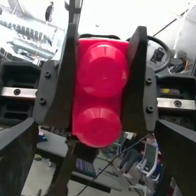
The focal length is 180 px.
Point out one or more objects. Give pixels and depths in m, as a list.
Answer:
- red block (99, 90): 0.097 m

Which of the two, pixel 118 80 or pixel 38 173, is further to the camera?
pixel 38 173

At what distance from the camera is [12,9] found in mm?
4214

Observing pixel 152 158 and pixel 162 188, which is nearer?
pixel 162 188

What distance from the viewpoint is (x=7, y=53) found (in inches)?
193.67

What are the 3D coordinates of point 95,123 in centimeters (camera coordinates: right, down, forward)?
(-0.2, 1.4, 9.8)

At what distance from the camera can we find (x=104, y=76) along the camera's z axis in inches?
3.70

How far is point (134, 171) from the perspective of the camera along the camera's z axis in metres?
3.89

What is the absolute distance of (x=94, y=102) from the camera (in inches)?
4.04

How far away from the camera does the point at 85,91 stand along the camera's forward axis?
101mm

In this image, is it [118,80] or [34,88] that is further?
[34,88]

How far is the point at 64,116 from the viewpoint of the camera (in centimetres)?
11.6

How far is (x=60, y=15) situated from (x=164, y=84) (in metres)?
4.20

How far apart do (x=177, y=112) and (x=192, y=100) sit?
19 millimetres

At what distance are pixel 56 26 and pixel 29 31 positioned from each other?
816 millimetres

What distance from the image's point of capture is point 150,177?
135.10 inches

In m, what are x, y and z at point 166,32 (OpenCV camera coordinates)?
(1.192, -1.143, 3.221)

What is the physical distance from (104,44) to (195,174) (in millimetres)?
76
